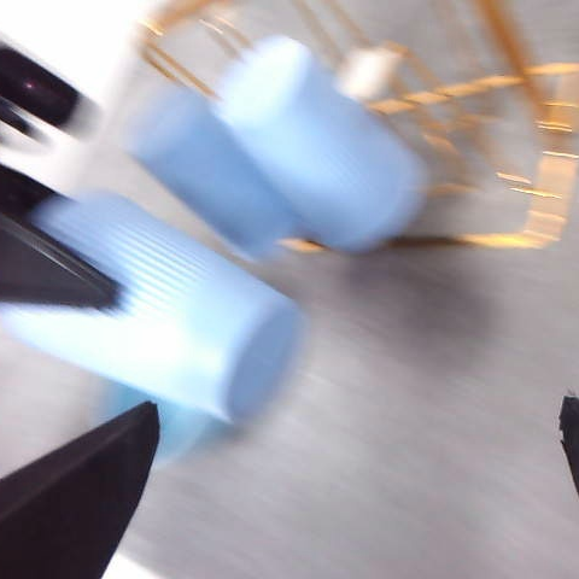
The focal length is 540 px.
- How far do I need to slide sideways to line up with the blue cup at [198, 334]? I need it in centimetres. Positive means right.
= -5.7
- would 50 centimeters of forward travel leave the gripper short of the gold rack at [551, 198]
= nope
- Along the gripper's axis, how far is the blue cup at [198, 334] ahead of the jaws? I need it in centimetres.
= 6.7
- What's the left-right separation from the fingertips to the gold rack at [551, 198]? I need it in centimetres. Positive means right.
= 11.2
